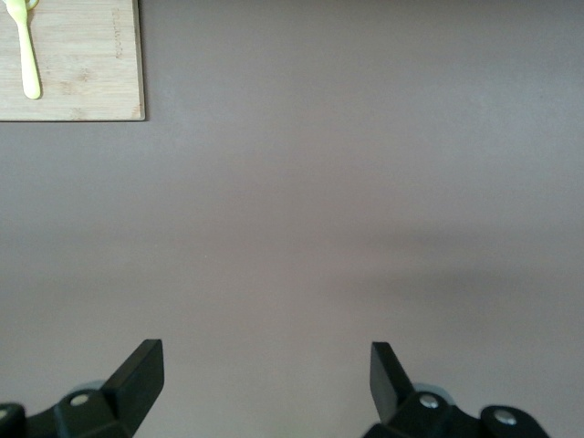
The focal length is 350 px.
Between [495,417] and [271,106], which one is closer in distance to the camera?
[495,417]

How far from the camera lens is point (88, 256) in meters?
0.596

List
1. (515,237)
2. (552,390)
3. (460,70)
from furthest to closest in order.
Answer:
(552,390) → (515,237) → (460,70)

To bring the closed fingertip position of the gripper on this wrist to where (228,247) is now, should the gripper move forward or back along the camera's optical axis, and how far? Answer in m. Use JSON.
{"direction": "forward", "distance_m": 0.426}

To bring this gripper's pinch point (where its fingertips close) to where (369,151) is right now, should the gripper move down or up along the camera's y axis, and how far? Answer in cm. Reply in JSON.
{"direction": "up", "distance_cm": 16.8}

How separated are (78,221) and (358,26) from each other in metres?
0.544

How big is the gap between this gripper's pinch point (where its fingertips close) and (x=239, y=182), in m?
0.431

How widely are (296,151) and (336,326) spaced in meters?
0.305

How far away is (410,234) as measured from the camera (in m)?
0.582

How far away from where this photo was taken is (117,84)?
537 millimetres

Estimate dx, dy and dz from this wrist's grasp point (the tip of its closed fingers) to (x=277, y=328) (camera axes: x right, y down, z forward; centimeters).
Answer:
(-1.8, 12.9, 45.1)

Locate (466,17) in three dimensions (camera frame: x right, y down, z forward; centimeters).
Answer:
(25.8, -30.3, 52.3)

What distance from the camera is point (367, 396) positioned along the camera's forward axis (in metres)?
0.636

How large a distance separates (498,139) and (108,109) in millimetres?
614

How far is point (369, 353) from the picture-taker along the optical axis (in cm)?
62.1

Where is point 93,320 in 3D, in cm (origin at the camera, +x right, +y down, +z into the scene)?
(-35.3, 17.7, 61.6)

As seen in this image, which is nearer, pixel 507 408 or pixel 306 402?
pixel 507 408

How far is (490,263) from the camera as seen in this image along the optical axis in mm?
589

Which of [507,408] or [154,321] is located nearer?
[507,408]

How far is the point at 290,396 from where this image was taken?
63.8 centimetres

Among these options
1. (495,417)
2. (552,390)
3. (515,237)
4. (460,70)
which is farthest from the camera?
(552,390)

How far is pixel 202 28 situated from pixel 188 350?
1.746 ft

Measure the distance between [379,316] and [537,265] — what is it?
27.8 centimetres

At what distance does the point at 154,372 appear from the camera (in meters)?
0.149

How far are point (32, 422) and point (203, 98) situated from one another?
51.3 centimetres

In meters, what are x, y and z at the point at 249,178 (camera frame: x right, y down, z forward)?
(-0.072, -0.068, 0.569)

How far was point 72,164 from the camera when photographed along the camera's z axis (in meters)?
0.568
